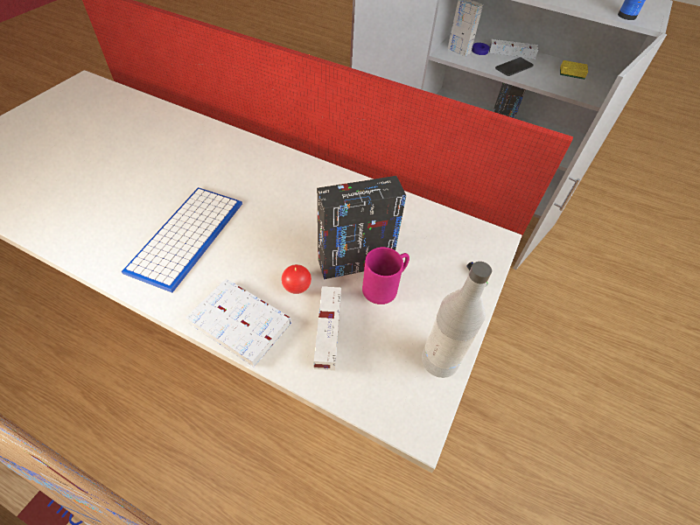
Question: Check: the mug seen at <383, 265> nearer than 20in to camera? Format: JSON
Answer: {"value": false}

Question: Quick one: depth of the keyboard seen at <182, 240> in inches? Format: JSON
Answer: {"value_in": 40.9}

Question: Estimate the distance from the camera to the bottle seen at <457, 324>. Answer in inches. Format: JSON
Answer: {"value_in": 28.6}

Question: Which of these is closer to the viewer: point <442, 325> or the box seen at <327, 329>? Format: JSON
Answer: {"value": "point <442, 325>"}

